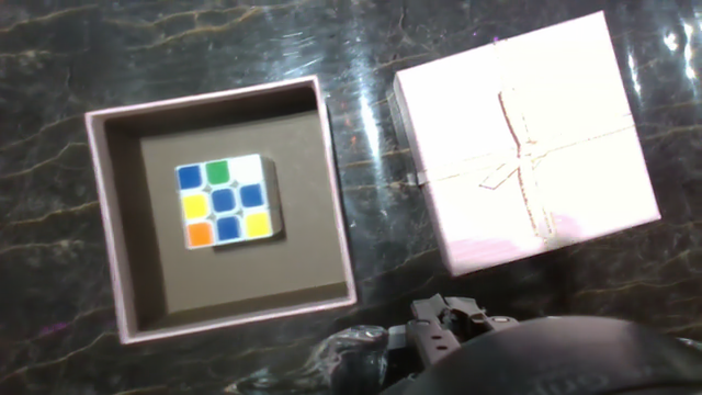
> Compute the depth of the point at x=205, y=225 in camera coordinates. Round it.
32 cm.
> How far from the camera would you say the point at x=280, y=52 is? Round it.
38 cm.
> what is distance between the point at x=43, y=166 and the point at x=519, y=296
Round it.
38 cm.
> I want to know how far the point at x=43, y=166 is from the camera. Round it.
38 cm.
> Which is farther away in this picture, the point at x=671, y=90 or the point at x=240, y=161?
The point at x=671, y=90.
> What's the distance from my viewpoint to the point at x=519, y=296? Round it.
38 cm.
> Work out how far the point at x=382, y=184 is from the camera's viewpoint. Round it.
38 cm.
